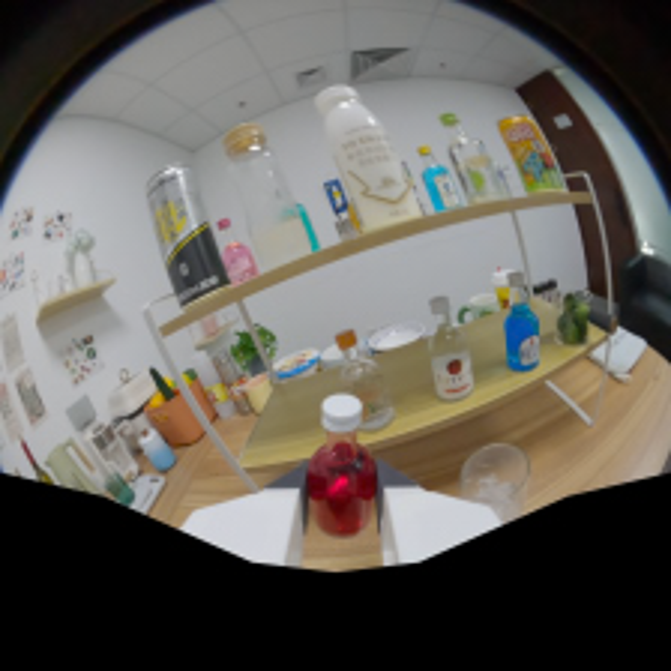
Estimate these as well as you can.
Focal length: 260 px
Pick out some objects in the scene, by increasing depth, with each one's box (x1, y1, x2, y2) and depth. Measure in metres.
1. clear glass liquor bottle: [440, 114, 506, 204], 0.160 m
2. white bottle: [315, 84, 422, 231], 0.163 m
3. glass bottle with cork: [222, 123, 312, 273], 0.190 m
4. black beverage can: [147, 165, 231, 306], 0.191 m
5. clear drinking glass: [461, 443, 530, 521], 0.196 m
6. blue liquid bottle: [503, 273, 539, 371], 0.205 m
7. clear glass liquor bottle: [428, 297, 473, 401], 0.213 m
8. clear glass liquor bottle: [336, 330, 395, 431], 0.222 m
9. blue liquid bottle: [416, 147, 464, 213], 0.255 m
10. two-tier wooden rack: [144, 174, 614, 491], 0.293 m
11. pink bottle: [219, 219, 258, 285], 0.304 m
12. orange box: [144, 380, 216, 446], 0.603 m
13. yellow snack canister: [207, 383, 228, 404], 0.710 m
14. green potted plant: [231, 324, 279, 377], 1.412 m

